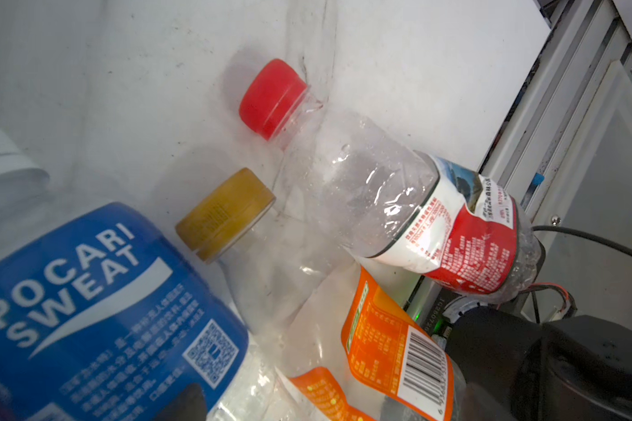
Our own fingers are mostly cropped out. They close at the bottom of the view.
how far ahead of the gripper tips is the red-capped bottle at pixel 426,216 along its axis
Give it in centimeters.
Estimated 6.5 centimeters.
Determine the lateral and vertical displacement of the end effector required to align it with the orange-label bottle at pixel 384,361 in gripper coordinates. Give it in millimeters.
The alignment correction needed for the orange-label bottle at pixel 384,361 in the gripper frame is 22 millimeters to the right and 21 millimeters down.
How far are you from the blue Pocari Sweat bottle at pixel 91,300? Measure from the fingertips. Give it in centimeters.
The fingertips are 7.6 centimeters from the blue Pocari Sweat bottle at pixel 91,300.
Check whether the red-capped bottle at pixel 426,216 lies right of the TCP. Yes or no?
Yes
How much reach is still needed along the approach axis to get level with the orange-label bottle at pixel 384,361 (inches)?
About 1.3 inches, forward only.
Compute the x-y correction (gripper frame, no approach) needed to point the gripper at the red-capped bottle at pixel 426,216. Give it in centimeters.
To center the red-capped bottle at pixel 426,216 on the tool axis, the gripper moves 4.3 centimeters to the right and 3.0 centimeters up.
